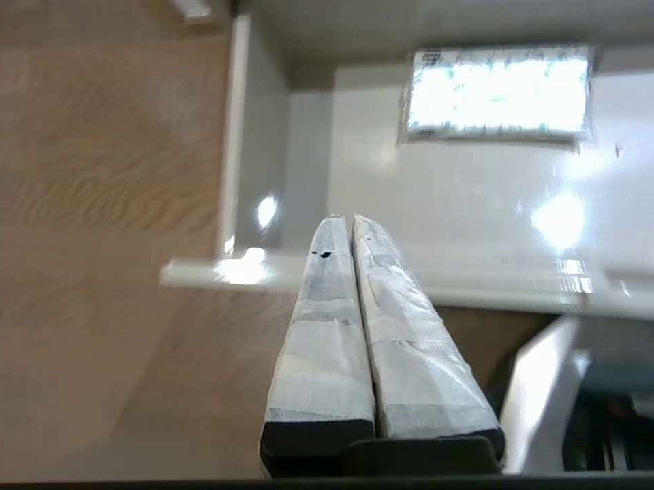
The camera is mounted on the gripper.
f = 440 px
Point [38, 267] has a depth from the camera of 125.6 centimeters.
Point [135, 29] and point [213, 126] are 40.7 centimeters apart.
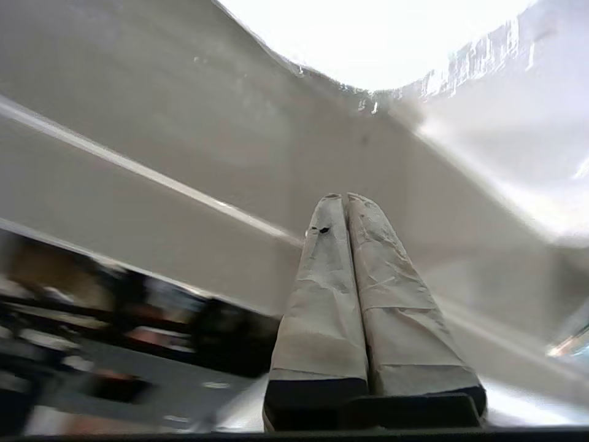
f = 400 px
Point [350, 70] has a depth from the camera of 26.9 centimeters.
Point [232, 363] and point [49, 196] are 23.3 centimeters apart.
